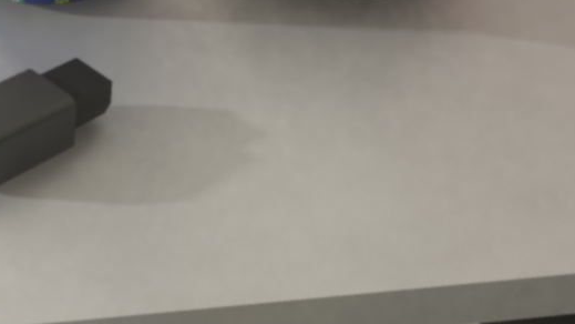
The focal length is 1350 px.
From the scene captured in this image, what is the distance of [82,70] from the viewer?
0.37m

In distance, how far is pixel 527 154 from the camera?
1.299 ft

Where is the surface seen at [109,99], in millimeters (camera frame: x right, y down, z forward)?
(-50, -18, 374)

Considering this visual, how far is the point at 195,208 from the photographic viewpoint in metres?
0.36

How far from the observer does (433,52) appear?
17.03 inches

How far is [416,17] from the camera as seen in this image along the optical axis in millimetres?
448

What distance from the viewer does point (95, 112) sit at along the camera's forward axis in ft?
1.23

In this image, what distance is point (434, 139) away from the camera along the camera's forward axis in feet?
1.30

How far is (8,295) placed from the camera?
322 mm
